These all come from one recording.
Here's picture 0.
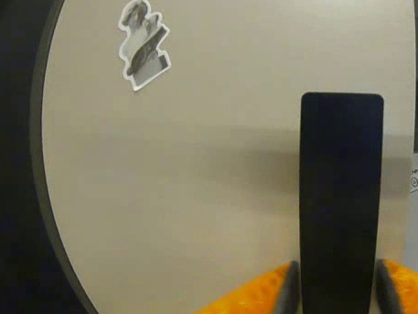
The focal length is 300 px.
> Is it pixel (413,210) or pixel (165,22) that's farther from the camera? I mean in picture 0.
Pixel (413,210)
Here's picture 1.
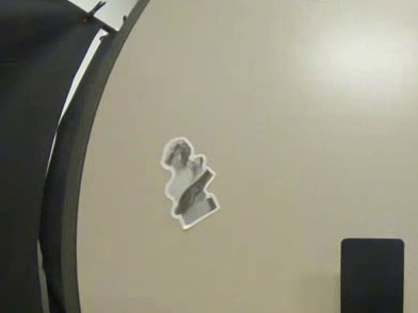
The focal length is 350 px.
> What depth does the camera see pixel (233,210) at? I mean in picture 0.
14.8 cm
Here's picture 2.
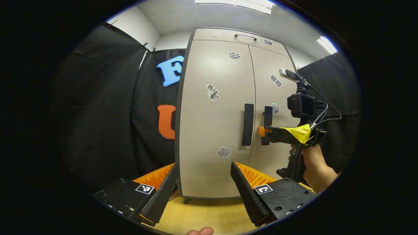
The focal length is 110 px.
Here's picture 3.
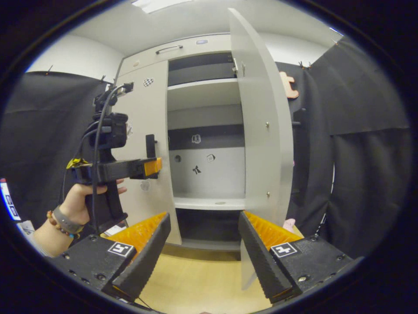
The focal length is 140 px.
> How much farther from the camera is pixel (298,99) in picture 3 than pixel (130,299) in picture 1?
57.3 cm
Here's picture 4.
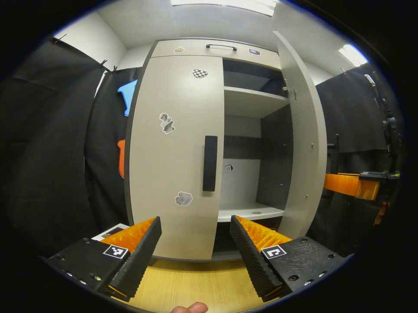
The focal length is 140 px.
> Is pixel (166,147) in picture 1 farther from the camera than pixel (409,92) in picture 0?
Yes
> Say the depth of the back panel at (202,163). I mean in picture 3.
70.5 cm
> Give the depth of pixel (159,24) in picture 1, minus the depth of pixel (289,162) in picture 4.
-13.4 cm
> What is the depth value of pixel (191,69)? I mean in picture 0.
14.7 cm
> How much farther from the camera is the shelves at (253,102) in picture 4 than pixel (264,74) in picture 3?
31.5 cm
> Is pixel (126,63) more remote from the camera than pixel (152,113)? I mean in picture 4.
Yes
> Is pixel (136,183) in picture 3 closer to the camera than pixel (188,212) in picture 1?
No
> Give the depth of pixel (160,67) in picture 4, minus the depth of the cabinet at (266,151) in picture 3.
15.9 cm
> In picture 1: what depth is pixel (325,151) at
18.7 cm
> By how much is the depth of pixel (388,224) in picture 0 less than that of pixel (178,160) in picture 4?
21.9 cm
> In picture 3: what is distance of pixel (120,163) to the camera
17.9 cm
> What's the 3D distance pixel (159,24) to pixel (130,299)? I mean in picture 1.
24.3 cm
